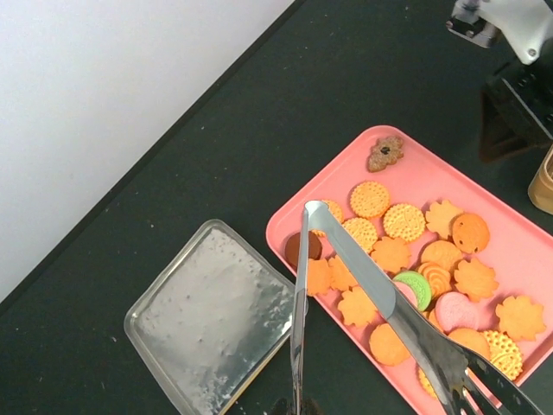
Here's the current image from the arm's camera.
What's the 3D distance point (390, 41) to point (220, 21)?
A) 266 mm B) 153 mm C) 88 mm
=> A) 266 mm
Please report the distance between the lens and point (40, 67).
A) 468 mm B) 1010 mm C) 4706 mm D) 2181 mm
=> A) 468 mm
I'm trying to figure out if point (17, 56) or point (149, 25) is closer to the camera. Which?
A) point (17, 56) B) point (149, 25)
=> A) point (17, 56)
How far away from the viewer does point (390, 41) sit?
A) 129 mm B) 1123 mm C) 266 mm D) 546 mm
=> D) 546 mm
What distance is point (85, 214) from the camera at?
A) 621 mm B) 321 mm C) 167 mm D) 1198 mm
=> A) 621 mm
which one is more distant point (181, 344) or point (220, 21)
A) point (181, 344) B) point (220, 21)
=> B) point (220, 21)
